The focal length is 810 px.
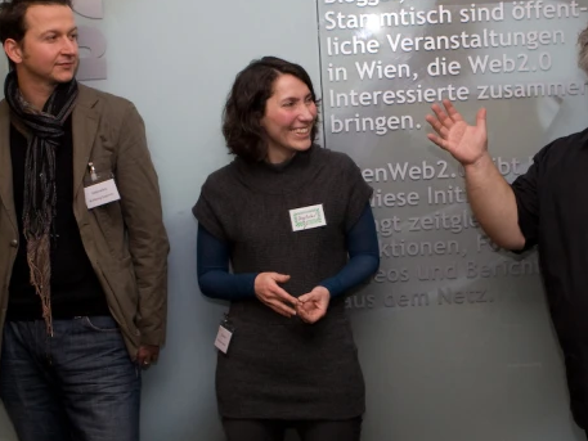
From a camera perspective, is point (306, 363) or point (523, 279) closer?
point (306, 363)

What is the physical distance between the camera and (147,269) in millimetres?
2604

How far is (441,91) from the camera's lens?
2886mm

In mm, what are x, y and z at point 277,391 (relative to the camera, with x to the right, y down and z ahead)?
(-48, 510, 2448)

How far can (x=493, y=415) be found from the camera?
299 cm

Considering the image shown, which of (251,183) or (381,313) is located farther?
(381,313)

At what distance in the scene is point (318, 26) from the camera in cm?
289

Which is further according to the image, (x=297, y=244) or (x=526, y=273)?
(x=526, y=273)

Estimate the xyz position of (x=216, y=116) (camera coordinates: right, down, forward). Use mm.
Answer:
(-279, -379, 2949)

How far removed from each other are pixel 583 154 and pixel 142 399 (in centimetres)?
181

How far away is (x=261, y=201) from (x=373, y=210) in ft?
1.94

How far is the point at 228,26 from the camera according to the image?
2.90 metres

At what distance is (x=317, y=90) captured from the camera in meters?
2.90

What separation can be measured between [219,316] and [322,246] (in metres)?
0.70

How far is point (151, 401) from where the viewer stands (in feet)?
10.1

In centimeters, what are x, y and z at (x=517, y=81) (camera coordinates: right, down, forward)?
(81, -50, 287)

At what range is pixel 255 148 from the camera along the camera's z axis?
251 centimetres

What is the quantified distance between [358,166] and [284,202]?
1.68ft

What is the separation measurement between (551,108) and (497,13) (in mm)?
398

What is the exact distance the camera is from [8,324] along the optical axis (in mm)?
2642

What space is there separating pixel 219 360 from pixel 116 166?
700mm
